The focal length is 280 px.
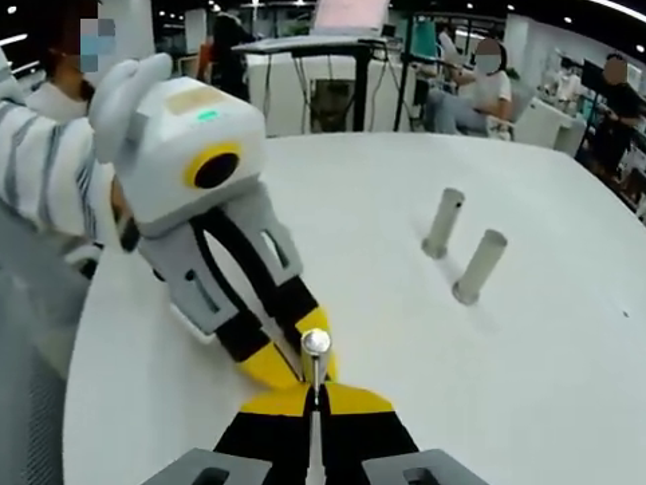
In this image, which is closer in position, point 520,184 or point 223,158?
point 223,158

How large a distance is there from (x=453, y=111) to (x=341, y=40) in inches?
57.17

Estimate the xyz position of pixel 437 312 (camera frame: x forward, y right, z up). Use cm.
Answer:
(20.5, 9.0, -5.4)

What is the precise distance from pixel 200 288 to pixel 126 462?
128 millimetres

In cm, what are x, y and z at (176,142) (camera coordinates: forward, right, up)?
(9.2, -5.4, 3.8)

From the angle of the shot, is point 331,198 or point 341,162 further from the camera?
point 341,162

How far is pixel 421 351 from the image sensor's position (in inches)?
7.05

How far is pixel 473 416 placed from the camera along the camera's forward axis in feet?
0.462

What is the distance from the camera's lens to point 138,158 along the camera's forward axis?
93mm

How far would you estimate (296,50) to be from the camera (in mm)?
418

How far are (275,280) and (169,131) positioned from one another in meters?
0.096

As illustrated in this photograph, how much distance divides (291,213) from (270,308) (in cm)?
15.0

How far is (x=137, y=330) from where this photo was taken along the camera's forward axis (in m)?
0.176

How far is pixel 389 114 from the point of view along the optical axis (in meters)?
1.786

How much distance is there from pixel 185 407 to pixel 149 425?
0.029 meters

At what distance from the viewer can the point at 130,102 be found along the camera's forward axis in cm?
8.4

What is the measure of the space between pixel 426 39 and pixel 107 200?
179.3 centimetres

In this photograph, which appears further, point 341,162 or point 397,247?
point 341,162

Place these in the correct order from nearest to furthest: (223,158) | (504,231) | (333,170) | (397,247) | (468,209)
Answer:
(223,158) → (397,247) → (504,231) → (468,209) → (333,170)

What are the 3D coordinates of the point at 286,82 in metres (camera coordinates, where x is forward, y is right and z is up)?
(1.615, -0.223, 1.036)

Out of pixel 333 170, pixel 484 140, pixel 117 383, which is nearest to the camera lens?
pixel 117 383

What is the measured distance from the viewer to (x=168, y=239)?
132 millimetres

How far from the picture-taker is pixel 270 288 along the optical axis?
0.156 meters
